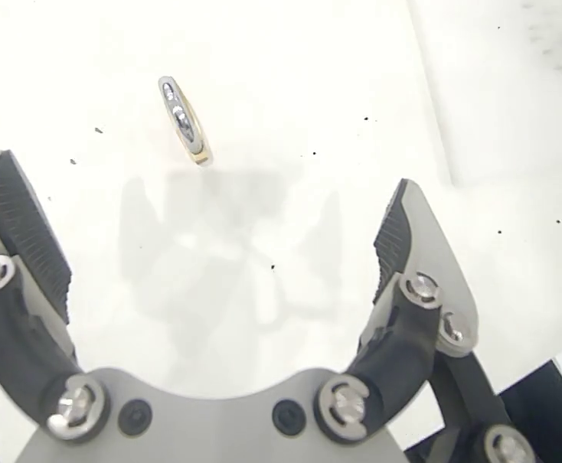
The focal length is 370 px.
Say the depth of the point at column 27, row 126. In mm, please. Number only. 186
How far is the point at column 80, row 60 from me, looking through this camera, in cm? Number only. 18.5
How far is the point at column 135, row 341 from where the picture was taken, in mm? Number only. 218
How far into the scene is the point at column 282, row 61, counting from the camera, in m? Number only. 0.207
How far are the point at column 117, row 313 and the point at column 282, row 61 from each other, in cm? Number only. 17.8
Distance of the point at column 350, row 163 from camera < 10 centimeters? no
